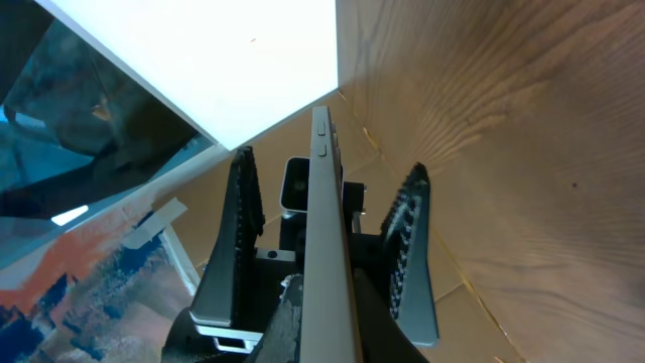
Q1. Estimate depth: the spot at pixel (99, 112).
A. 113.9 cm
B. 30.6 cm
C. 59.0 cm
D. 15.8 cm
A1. C

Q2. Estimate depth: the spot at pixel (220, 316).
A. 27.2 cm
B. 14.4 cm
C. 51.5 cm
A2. B

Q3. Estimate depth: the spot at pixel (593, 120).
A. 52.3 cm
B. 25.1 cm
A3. B

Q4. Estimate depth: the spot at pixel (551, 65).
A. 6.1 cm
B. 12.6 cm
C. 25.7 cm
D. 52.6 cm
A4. C

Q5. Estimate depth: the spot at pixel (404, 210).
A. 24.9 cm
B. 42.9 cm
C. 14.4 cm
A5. C

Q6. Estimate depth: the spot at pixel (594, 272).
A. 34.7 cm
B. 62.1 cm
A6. A

